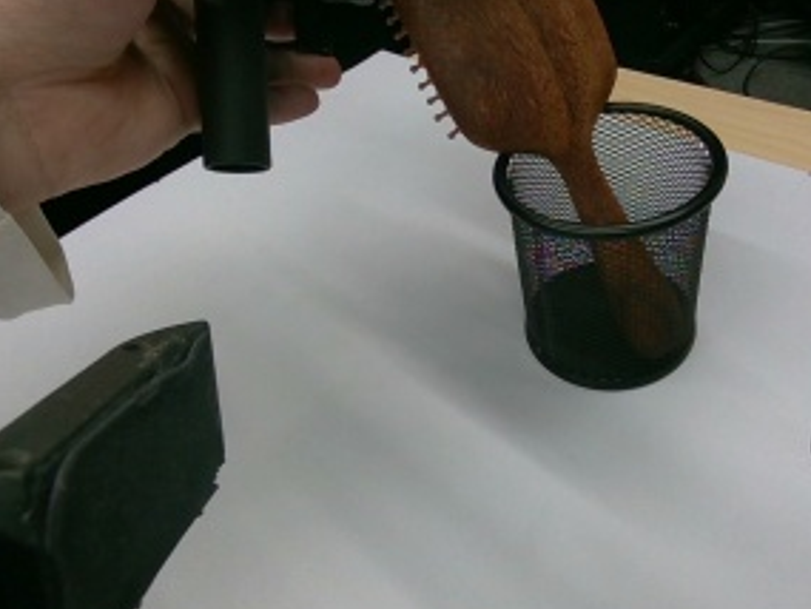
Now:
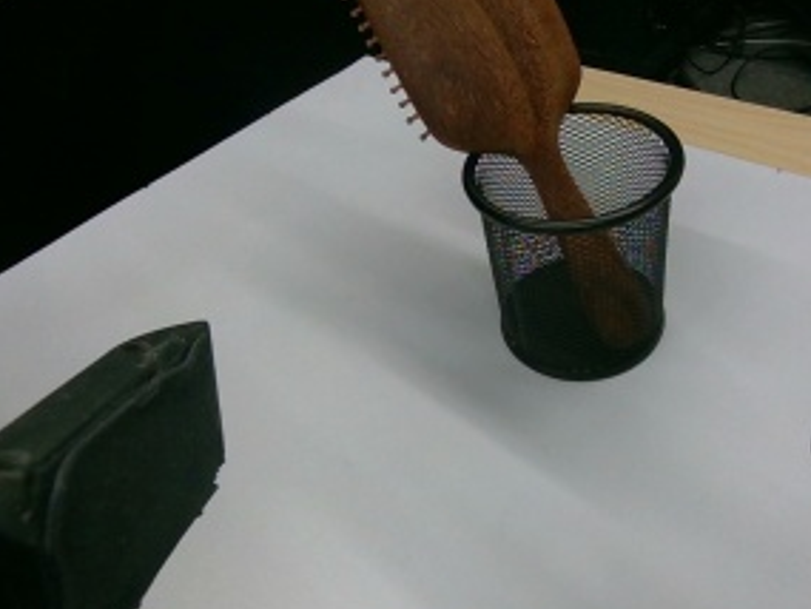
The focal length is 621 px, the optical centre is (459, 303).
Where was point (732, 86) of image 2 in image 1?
[744, 86]
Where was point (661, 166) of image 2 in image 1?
[700, 169]
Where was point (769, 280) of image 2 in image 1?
[803, 288]
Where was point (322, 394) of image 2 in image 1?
[341, 398]
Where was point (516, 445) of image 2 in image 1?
[542, 455]
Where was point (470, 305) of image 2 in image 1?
[493, 309]
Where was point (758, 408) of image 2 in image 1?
[794, 421]
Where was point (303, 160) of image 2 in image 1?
[318, 156]
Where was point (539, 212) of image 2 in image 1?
[571, 215]
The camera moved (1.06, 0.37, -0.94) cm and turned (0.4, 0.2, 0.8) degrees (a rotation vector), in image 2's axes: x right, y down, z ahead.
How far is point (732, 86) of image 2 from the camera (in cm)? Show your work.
In image 1: (744, 86)
Lens distortion: small
With the camera's turn undone = (744, 86) rotated by (-0.4, -0.2, -0.8) degrees = (738, 87)
Parallax in x = 738 - 732 = 6 px, too small to triangulate
Depth by eye ≈ 160.5 cm
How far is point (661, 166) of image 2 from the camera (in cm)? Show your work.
In image 1: (700, 169)
Lens distortion: small
With the camera's turn undone = (700, 169) rotated by (-0.4, -0.2, -0.8) degrees = (695, 170)
Parallax in x = 695 - 661 = 34 px
Pixels from centre = 695 - 459 = 236 px
Depth = (focal length * move right - pixels from centre * move ahead) / parallax = (621 * 1.06 - 236 * (-0.94)) / 34 = (658.26 - (-221.84)) / 34 = 880.1 / 34 = 25.9 cm
